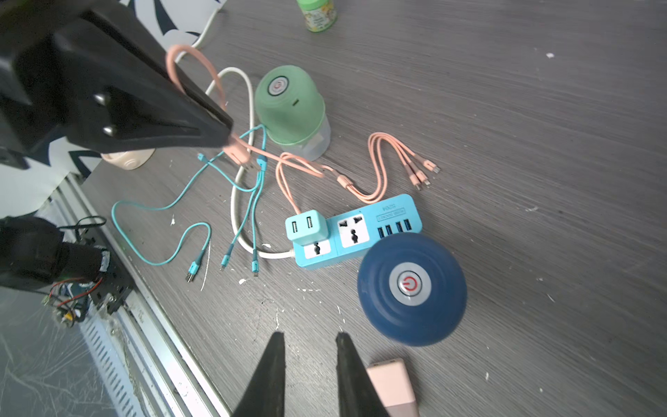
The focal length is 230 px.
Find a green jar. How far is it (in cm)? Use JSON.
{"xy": [320, 15], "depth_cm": 43.3}
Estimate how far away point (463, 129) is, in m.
0.32
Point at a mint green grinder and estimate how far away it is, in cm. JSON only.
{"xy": [288, 97], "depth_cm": 27.8}
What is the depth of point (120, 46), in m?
0.12
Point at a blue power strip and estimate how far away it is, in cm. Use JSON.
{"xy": [357, 228], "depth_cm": 28.5}
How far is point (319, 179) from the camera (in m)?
0.36
